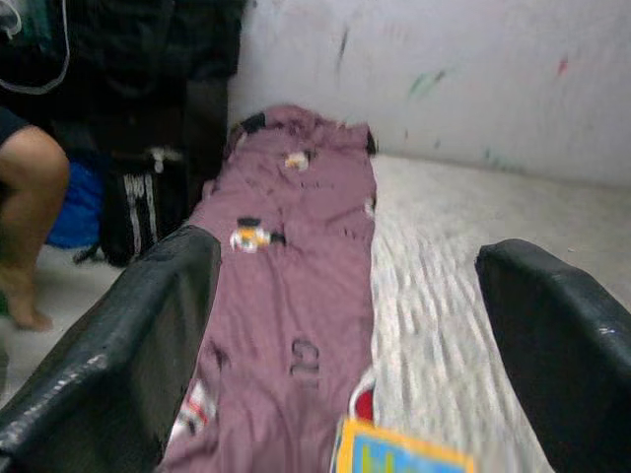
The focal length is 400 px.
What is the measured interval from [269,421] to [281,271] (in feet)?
1.155

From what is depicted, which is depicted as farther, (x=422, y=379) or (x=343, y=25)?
(x=343, y=25)

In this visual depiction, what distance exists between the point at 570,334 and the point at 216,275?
7.5 centimetres

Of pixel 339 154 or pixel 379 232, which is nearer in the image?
pixel 379 232

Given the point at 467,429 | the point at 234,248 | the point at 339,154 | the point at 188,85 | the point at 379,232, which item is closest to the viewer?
the point at 467,429

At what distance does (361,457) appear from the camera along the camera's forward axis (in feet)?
1.473

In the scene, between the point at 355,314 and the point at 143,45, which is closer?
the point at 355,314

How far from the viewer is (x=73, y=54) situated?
41.00 inches

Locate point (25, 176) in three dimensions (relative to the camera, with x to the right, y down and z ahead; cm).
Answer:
(-61.5, -11.6, 84.2)

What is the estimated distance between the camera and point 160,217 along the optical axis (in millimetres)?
1310

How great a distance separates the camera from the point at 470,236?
997mm

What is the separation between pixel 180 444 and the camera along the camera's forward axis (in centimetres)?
38.2

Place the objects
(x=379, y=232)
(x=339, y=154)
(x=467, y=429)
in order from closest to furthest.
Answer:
(x=467, y=429) → (x=379, y=232) → (x=339, y=154)

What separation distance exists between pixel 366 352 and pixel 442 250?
420mm

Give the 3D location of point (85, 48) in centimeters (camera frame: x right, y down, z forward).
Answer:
(-59.2, -46.8, 102.0)

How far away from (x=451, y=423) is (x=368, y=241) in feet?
1.423

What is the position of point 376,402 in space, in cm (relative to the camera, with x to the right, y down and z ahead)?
(7.8, 22.6, 52.9)

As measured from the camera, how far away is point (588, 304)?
67 mm

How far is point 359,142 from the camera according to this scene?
4.480 ft

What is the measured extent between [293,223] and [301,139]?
1.854 feet

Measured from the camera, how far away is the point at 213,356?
46.7 cm

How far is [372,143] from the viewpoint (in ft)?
4.662

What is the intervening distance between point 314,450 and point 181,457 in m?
0.144
